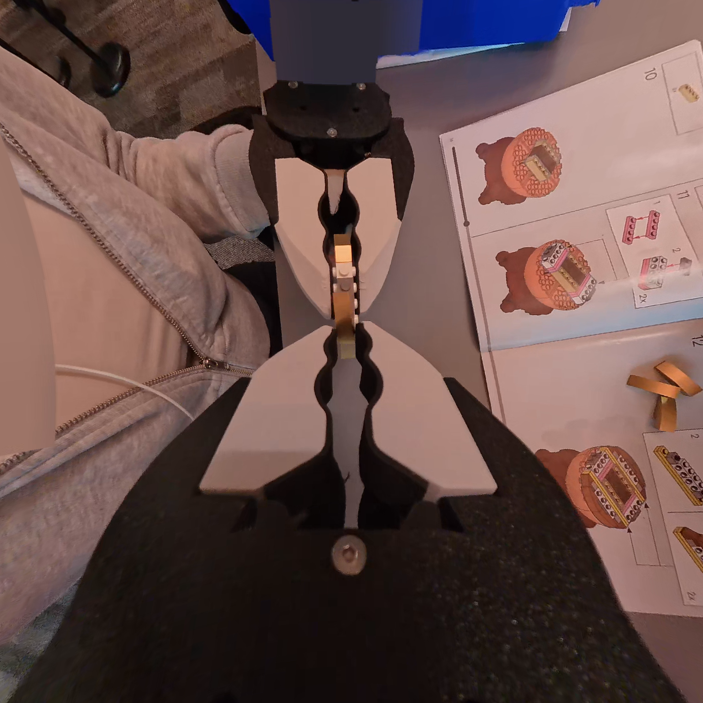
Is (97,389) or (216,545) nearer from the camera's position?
(216,545)

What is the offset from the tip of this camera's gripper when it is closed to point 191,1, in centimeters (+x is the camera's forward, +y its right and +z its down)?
(113.8, -69.4, -151.0)

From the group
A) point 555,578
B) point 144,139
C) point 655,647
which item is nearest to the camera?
point 555,578

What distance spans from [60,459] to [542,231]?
1.171ft

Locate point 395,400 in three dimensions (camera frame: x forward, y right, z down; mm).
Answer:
(86, 13, 14)

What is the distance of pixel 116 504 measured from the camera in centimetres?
19.9

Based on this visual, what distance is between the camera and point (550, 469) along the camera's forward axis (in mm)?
228

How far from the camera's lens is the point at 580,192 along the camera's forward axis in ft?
0.75

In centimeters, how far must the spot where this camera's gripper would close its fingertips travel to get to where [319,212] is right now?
6.6

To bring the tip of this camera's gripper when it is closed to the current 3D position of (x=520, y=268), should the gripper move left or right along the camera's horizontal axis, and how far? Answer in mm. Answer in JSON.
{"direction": "right", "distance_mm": 137}

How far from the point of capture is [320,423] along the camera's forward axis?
3.07 inches

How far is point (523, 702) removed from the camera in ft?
0.12

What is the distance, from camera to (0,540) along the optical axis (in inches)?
6.01

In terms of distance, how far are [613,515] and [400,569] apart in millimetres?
261

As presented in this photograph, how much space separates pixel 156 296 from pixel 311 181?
15.7 cm

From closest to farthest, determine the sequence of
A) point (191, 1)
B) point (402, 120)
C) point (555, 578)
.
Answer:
1. point (555, 578)
2. point (402, 120)
3. point (191, 1)

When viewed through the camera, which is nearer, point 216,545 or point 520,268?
point 216,545

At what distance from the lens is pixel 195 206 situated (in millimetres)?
296

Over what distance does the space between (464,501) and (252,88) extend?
63.12 inches

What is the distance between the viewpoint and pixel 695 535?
0.20 metres

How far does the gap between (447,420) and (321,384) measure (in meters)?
0.04

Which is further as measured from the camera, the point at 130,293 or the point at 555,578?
the point at 130,293

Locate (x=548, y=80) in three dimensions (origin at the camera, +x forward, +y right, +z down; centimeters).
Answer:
(23.7, 15.8, -21.8)

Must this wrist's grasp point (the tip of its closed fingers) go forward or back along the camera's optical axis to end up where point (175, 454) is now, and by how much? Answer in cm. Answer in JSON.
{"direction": "back", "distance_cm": 7.3}

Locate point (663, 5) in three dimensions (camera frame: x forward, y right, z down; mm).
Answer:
(215, 228, -252)

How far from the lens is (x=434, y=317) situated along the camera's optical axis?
259 mm

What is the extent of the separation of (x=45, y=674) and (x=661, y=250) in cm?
32.8
